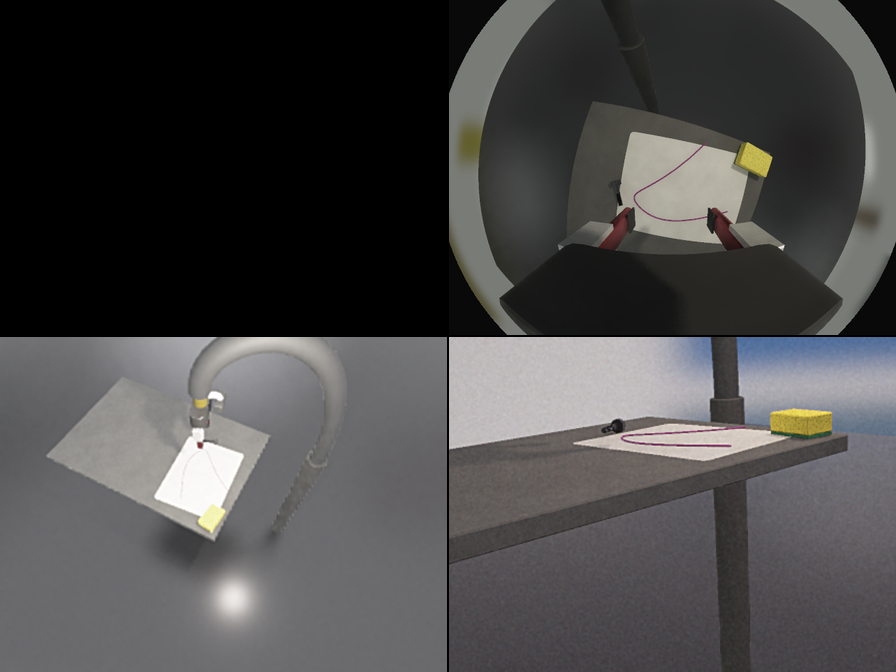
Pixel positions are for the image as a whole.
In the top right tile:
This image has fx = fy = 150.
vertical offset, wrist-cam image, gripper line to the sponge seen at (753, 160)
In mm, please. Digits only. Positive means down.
-70

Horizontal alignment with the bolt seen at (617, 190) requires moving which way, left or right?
left

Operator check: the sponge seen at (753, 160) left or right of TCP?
right

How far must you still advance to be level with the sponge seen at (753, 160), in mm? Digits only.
172

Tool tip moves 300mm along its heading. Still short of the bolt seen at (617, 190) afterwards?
nope

